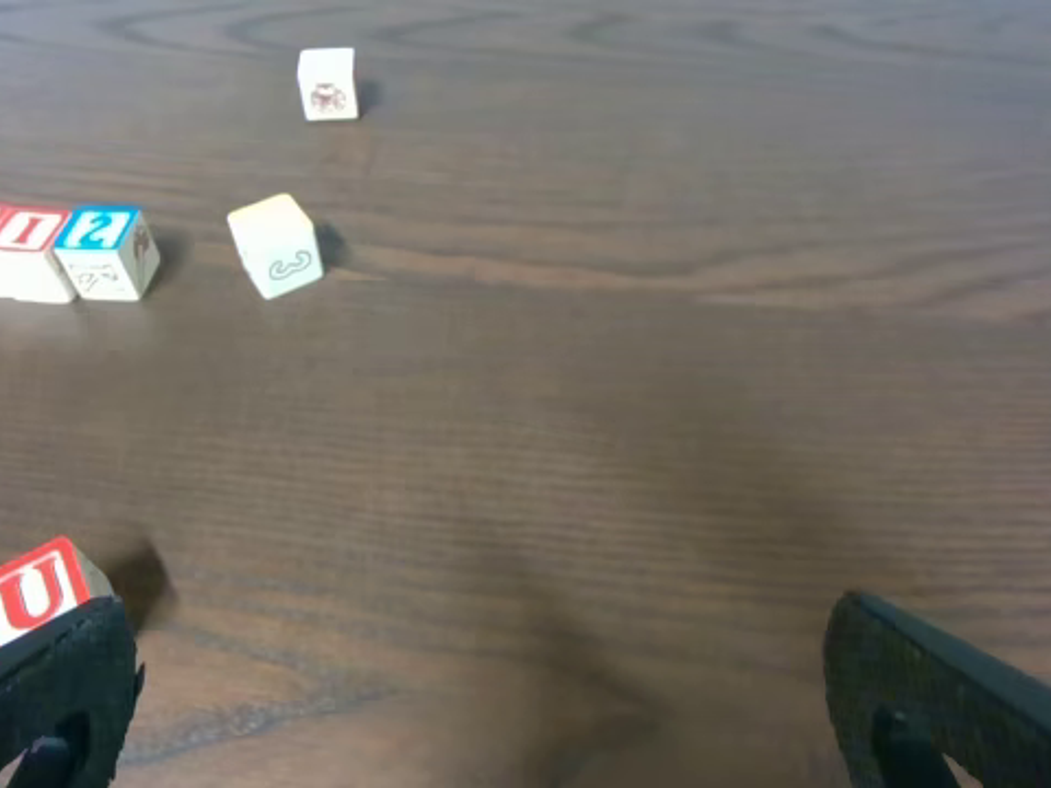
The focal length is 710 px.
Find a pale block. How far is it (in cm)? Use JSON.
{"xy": [108, 252], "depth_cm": 30.3}
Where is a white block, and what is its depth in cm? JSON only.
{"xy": [327, 64], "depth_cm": 40.1}
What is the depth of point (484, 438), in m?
0.277
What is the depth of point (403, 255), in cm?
34.3
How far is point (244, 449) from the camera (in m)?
0.274
